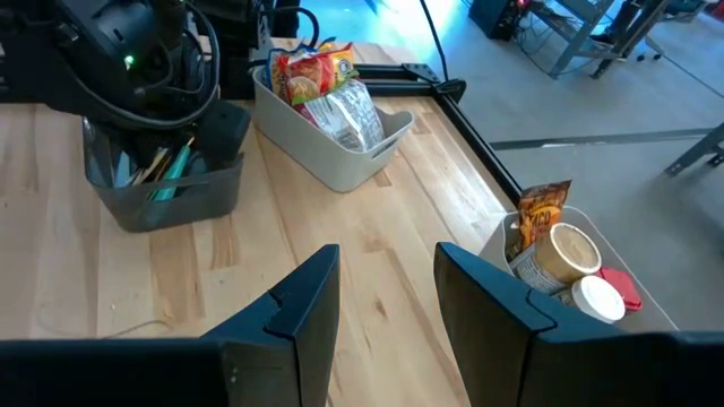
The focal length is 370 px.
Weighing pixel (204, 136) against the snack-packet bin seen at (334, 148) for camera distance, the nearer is pixel (204, 136).
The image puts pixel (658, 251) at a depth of 1944 mm.
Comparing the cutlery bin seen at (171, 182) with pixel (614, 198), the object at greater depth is pixel (614, 198).
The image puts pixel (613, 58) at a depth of 3189 mm.
